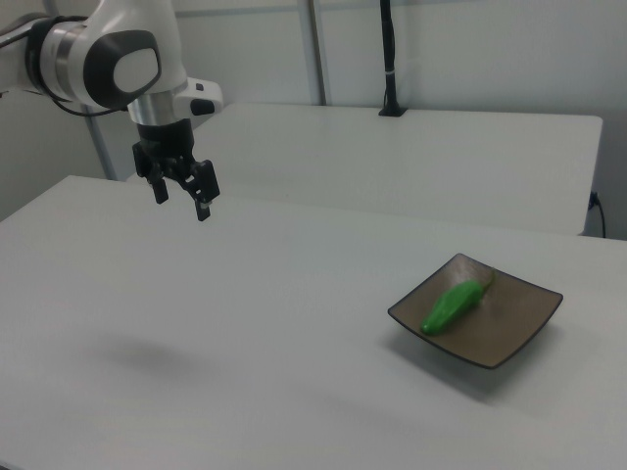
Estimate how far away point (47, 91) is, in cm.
73.3
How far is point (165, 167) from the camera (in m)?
0.90
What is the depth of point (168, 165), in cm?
87.9
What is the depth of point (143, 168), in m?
0.94
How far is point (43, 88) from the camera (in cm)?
72.9
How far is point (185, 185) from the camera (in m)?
0.88
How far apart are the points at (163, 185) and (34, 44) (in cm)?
30.6
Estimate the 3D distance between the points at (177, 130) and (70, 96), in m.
0.16
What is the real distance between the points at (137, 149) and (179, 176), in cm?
9.0
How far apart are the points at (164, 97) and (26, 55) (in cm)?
16.8
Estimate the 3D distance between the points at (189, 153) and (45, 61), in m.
0.23
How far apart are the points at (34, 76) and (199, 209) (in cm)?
29.2
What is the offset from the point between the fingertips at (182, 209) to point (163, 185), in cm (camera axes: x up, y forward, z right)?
3.8, 0.8, -3.3
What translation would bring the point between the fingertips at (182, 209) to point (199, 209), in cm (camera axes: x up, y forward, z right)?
-0.2, -4.3, 3.5
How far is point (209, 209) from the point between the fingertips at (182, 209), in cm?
6.0
